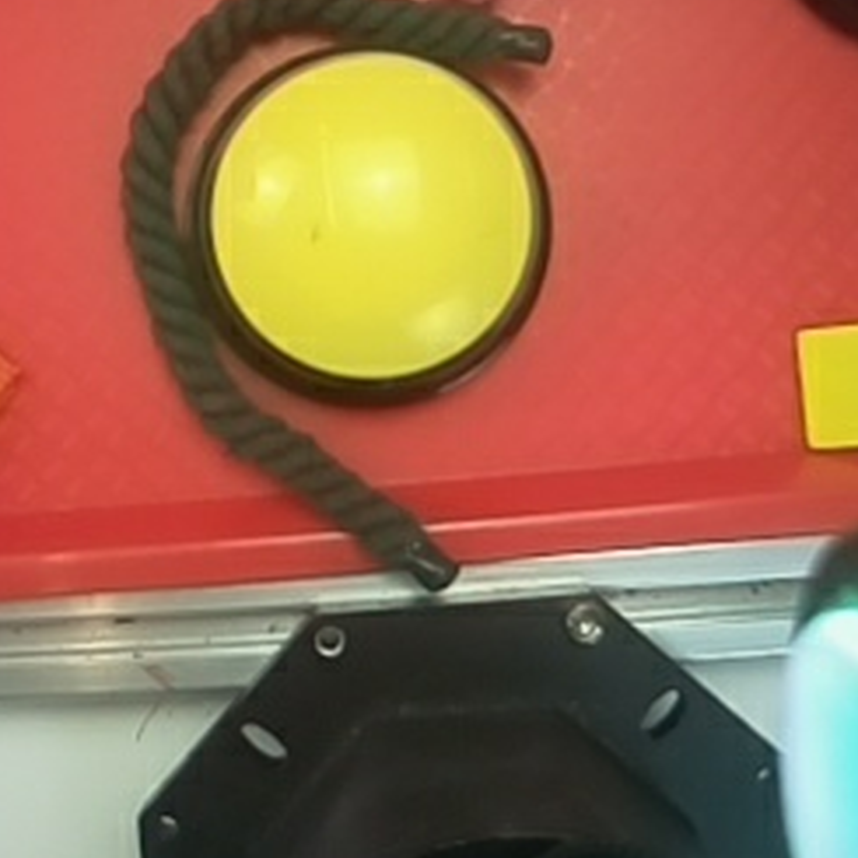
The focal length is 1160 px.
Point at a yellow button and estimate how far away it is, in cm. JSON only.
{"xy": [376, 190], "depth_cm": 25.0}
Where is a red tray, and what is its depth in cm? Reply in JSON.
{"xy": [765, 176], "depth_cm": 29.3}
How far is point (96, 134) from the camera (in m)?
0.285
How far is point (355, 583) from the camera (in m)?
0.273
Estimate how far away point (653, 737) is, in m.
0.262
